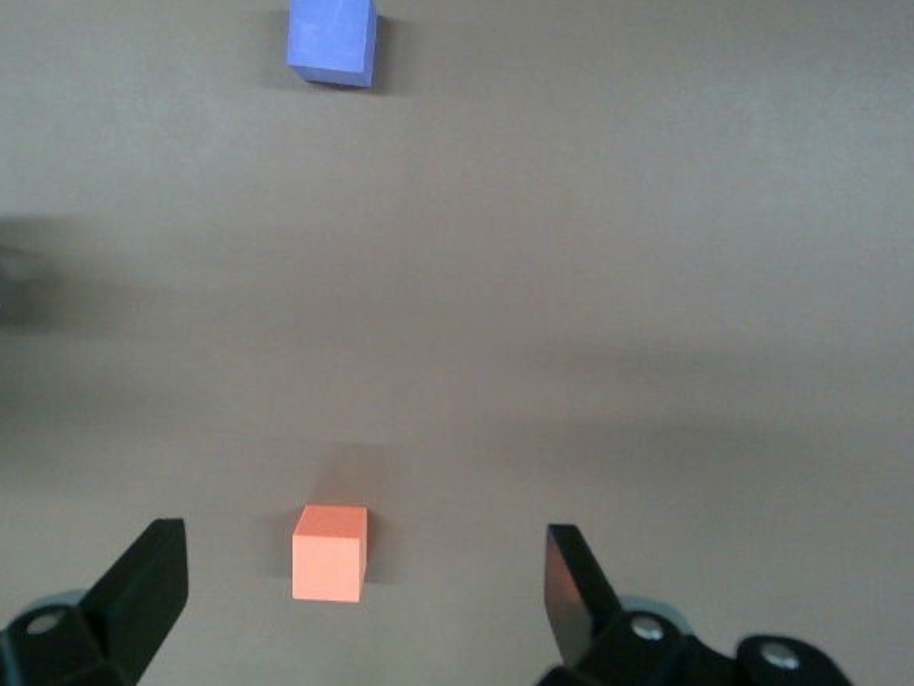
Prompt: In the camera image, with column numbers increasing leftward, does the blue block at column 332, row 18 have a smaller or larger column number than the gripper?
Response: Larger.

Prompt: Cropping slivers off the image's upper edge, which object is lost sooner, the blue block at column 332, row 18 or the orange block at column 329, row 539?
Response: The blue block.

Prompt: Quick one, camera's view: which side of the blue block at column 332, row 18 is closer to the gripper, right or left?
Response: Right.

